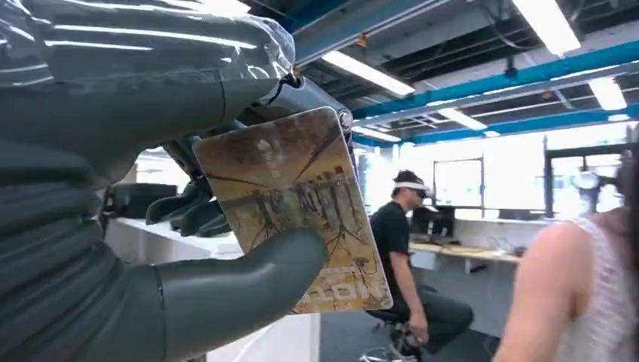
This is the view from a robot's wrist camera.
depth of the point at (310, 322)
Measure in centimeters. Somewhere near 58.0 centimeters.
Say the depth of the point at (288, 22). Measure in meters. Close to 2.836 meters.
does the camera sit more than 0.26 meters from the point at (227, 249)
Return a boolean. true
